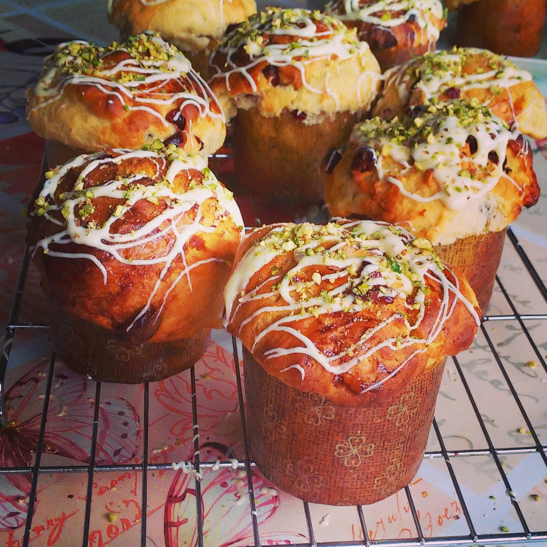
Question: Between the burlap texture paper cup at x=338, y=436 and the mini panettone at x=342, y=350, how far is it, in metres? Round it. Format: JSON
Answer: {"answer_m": 0.04}

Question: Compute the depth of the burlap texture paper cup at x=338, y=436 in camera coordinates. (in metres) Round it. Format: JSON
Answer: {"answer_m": 0.37}

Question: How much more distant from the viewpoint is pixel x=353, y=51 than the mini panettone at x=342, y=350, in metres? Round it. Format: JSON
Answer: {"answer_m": 0.17}

